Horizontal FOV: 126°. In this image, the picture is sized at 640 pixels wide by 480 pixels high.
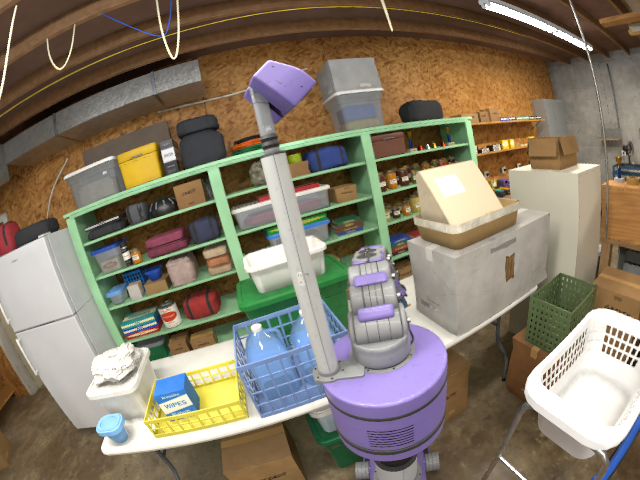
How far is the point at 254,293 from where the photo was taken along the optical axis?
137.5 centimetres

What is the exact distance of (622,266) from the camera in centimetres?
142.4

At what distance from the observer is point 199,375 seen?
1320 millimetres

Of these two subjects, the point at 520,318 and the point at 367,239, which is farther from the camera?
the point at 367,239

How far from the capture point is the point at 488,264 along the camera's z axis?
3.804ft

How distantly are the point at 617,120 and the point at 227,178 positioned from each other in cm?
569.5

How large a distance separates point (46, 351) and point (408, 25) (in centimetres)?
417.8

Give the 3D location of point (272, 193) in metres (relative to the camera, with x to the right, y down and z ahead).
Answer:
(-0.094, -0.092, 0.567)

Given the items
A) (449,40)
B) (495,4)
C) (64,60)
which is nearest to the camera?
(64,60)

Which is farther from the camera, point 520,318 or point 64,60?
point 520,318

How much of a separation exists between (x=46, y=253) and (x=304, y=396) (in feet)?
6.262

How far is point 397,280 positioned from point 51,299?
2.300 meters

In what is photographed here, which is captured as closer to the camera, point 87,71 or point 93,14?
point 93,14

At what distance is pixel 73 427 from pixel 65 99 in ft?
9.847

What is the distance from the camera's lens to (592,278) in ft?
4.824

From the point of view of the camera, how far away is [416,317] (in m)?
1.440

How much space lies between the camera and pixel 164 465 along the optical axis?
138.5 centimetres

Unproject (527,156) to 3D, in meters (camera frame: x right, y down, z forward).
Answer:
(3.174, -1.277, 3.547)

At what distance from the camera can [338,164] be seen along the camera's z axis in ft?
7.454

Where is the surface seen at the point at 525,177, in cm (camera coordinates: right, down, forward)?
(134.7, -41.0, 155.1)

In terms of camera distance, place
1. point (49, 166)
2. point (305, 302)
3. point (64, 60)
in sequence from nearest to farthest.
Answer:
1. point (305, 302)
2. point (64, 60)
3. point (49, 166)

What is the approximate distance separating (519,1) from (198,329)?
171.42 inches

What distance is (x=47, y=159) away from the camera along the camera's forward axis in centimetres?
183.9
